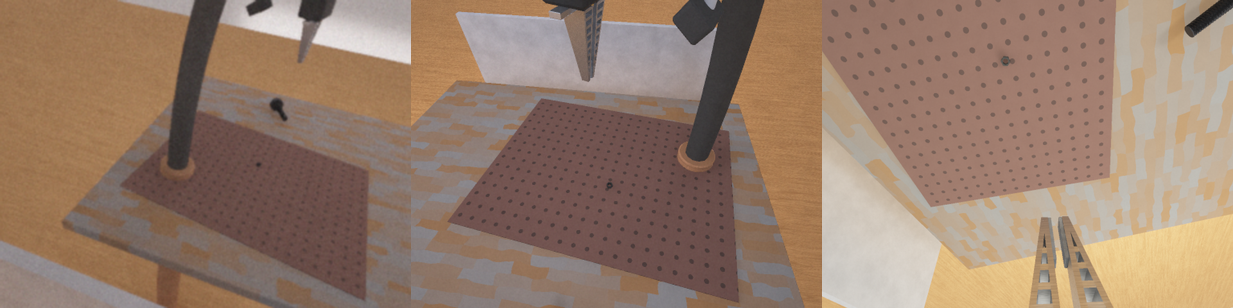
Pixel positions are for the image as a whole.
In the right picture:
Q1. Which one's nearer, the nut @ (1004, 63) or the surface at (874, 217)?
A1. The nut @ (1004, 63) is nearer.

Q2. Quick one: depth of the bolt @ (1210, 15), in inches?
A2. 12.2 in.

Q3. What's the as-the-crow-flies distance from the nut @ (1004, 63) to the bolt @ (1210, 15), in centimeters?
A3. I'd say 29.0 cm.

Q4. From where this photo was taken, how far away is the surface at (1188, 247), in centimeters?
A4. Maybe 229.4 cm.

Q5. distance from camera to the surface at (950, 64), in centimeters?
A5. Close to 35.9 cm.

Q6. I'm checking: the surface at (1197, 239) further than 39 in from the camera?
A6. Yep.

